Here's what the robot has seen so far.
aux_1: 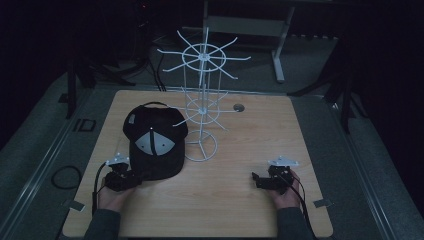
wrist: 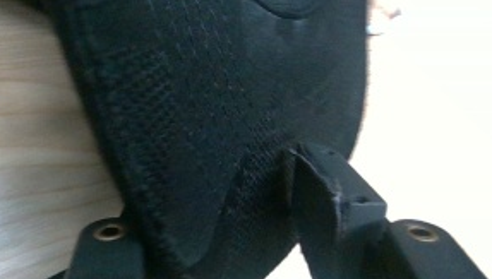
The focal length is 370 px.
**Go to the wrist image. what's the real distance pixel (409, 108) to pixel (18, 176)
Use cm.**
19.3

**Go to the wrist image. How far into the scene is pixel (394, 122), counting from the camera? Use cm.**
20.2

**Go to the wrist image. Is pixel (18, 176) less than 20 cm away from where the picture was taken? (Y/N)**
Y.

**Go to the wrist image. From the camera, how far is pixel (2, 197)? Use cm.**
10.1

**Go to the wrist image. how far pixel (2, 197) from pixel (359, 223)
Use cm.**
9.6

